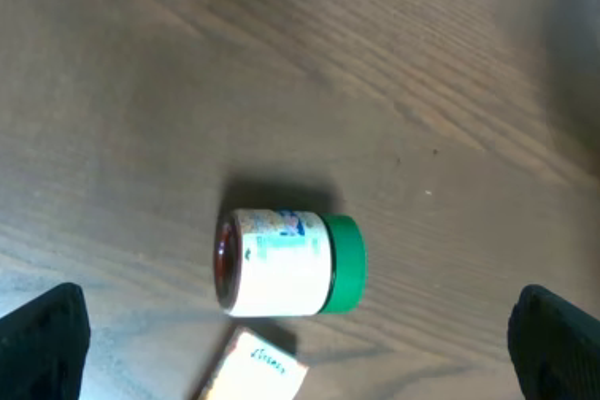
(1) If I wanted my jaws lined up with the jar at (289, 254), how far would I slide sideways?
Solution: left: 0.4 cm
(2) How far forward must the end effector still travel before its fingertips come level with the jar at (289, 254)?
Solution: about 17.3 cm
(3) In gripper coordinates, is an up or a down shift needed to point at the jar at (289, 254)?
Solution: down
